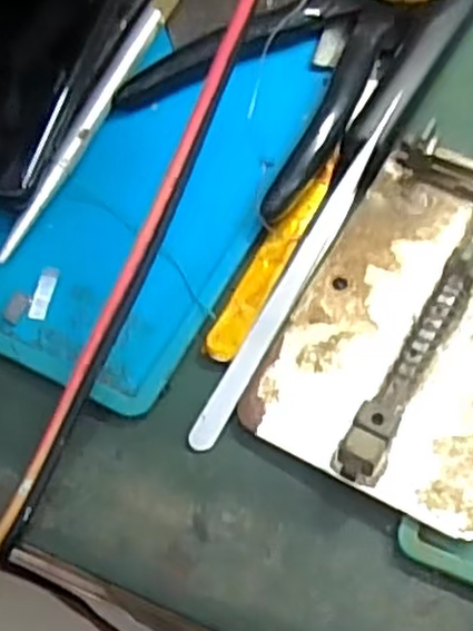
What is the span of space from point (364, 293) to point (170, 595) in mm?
109

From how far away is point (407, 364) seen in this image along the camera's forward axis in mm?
231

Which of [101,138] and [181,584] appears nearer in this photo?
[181,584]

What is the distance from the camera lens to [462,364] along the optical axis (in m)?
0.239

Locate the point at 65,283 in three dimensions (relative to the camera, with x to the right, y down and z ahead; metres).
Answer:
(-0.055, -0.010, 0.259)

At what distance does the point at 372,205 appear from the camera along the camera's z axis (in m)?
0.269

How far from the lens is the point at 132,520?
225 millimetres

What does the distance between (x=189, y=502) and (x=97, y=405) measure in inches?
1.59

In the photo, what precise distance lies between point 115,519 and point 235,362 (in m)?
0.059

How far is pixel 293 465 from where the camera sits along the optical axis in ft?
0.752

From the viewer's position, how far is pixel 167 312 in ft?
0.831

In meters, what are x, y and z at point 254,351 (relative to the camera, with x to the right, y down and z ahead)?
(0.005, 0.011, 0.244)

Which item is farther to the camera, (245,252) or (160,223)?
(245,252)

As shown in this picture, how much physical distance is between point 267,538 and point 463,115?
0.557 ft

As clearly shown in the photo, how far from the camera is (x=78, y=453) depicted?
0.234 meters

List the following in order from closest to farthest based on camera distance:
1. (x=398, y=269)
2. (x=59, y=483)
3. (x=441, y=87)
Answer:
(x=59, y=483) < (x=398, y=269) < (x=441, y=87)

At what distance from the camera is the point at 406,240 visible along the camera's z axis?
26.1 centimetres

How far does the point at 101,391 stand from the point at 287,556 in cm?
7.4

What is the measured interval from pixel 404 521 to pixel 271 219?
0.104 meters

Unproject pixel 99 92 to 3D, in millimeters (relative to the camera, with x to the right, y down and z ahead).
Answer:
(-48, -77, 287)

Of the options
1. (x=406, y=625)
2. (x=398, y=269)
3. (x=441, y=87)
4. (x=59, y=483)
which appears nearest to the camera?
(x=406, y=625)

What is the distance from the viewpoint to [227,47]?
234mm

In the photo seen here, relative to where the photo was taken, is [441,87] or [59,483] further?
[441,87]
